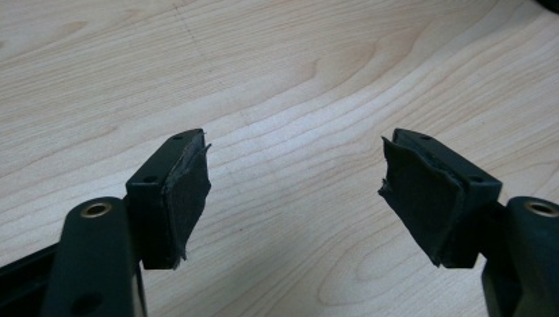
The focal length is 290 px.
The real-world distance between pixel 237,81 and pixel 115,50 is approximately 8.4cm.
From where the picture was taken, pixel 118,157 is about 15.8cm away.
How much farther pixel 443,41 is than pixel 115,50 from the camera: 3.3cm.
Given pixel 500,64 and pixel 149,148, the farther one from the lens is pixel 500,64.
